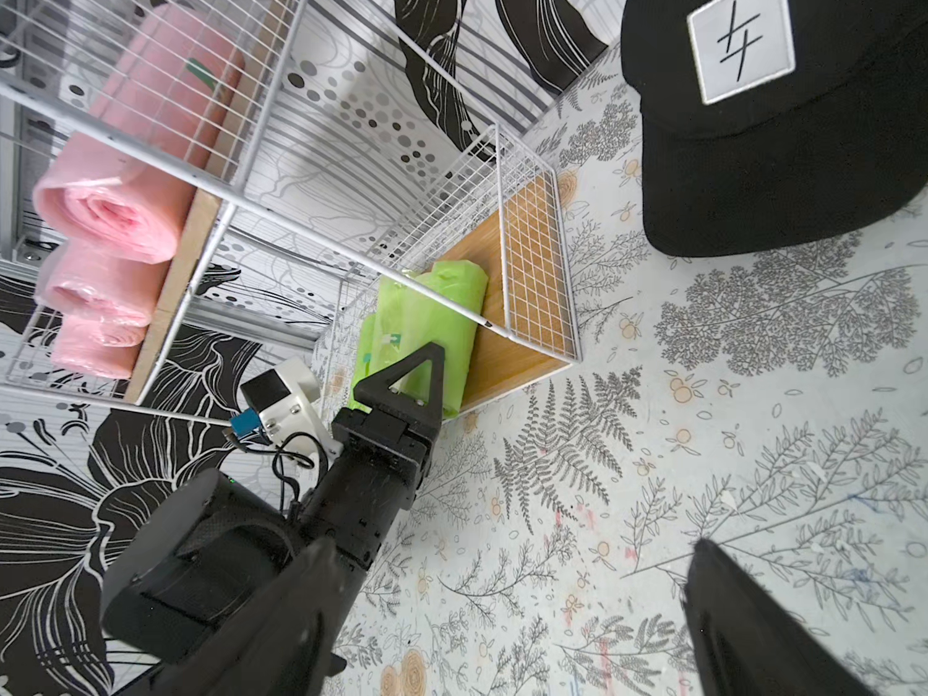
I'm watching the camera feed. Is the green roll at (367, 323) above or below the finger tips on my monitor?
Above
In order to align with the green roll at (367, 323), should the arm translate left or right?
Left
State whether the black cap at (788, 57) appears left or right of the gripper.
Right
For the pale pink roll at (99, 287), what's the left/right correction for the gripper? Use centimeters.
22.1 centimeters left
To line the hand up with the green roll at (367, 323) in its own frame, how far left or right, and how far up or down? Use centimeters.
18.0 centimeters left; 13.6 centimeters down
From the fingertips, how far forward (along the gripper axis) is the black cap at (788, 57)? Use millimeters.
204 millimeters
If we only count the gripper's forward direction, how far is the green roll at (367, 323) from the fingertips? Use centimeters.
38.8 centimeters
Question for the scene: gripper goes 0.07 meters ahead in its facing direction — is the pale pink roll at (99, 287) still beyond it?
Yep
